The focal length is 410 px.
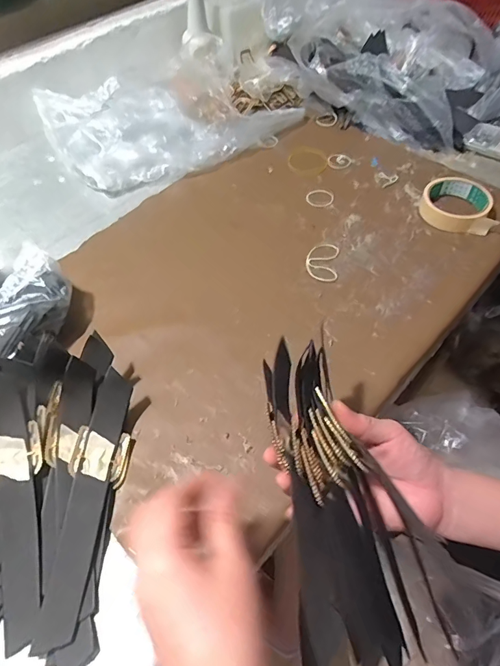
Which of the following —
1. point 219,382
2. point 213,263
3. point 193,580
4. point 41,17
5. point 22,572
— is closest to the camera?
point 193,580

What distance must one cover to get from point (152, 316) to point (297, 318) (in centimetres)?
17.7

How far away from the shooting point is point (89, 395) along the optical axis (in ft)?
1.351

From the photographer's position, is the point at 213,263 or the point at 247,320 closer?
the point at 247,320

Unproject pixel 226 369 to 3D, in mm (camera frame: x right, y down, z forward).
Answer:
(-27, 41, 460)

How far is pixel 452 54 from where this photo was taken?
2.336ft

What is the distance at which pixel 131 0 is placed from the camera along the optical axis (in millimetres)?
876

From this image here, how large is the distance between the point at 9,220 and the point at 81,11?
21.95 inches

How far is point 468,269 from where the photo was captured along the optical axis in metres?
0.531

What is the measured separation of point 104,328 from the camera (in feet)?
1.645

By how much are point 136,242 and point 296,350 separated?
28.7cm

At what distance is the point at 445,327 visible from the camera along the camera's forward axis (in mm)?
500

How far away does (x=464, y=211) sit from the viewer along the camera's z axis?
2.002 ft

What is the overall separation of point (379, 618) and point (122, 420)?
0.276 meters

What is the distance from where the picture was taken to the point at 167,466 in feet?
1.303

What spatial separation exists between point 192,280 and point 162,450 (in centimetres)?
22.2

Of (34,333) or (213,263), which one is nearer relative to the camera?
(34,333)

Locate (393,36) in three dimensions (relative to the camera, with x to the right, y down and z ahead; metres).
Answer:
(0.255, -0.528, 0.732)

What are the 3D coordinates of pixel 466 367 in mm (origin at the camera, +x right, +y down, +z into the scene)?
(627, 99, 1190)

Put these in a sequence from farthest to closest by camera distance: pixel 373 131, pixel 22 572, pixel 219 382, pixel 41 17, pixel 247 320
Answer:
pixel 41 17
pixel 373 131
pixel 247 320
pixel 219 382
pixel 22 572

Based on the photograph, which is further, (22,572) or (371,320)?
(371,320)

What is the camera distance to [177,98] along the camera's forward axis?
2.340 ft

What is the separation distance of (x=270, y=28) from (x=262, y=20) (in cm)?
2.4
